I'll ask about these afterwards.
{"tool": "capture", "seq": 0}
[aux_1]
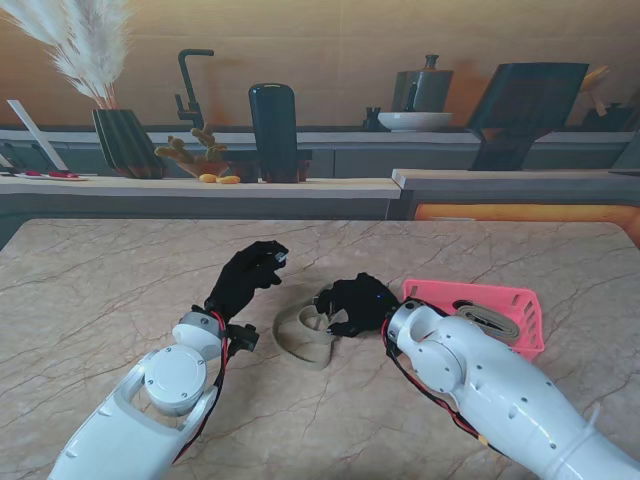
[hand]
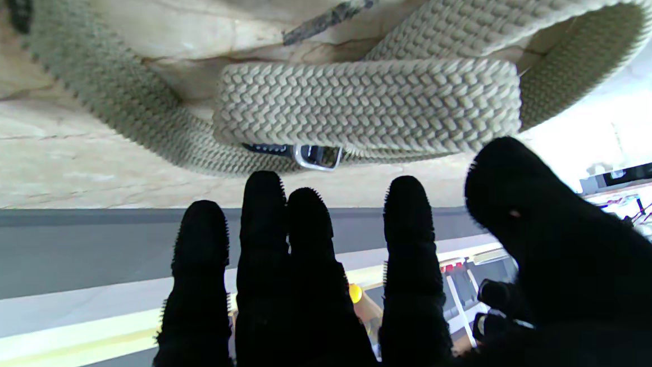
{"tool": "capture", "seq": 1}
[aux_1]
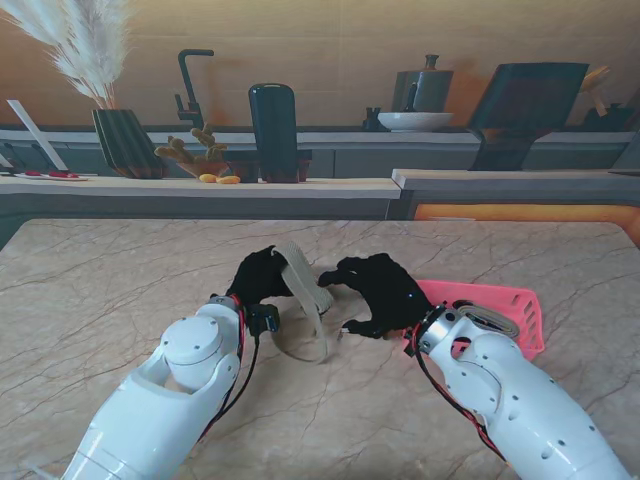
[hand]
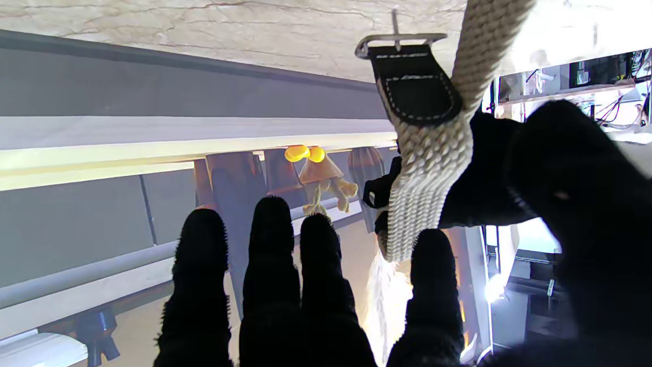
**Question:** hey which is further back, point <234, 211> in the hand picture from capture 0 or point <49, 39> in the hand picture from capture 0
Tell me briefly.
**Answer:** Looks like point <234, 211> in the hand picture from capture 0.

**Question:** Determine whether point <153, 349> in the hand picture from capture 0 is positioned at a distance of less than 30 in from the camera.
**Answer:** Yep.

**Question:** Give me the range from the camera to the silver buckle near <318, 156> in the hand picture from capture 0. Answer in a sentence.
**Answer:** The depth is 7.0 in.

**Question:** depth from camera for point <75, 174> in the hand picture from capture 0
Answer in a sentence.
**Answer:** It's about 9.2 in away.

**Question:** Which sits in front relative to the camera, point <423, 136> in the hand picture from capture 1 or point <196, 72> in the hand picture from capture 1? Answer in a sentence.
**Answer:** That's point <423, 136> in the hand picture from capture 1.

